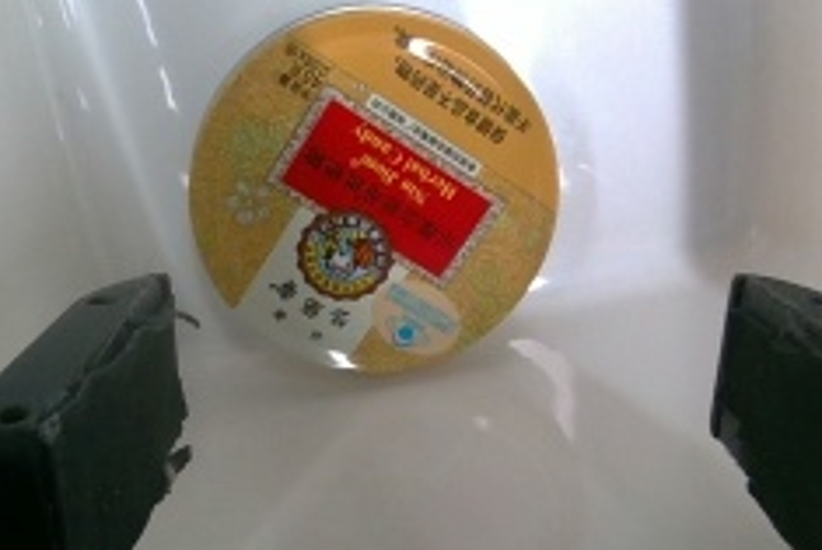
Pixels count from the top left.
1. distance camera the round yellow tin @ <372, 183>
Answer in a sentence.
The picture puts the round yellow tin @ <372, 183> at a depth of 5.5 inches.
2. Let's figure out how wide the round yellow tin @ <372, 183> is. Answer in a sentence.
The round yellow tin @ <372, 183> measures 2.7 inches across.
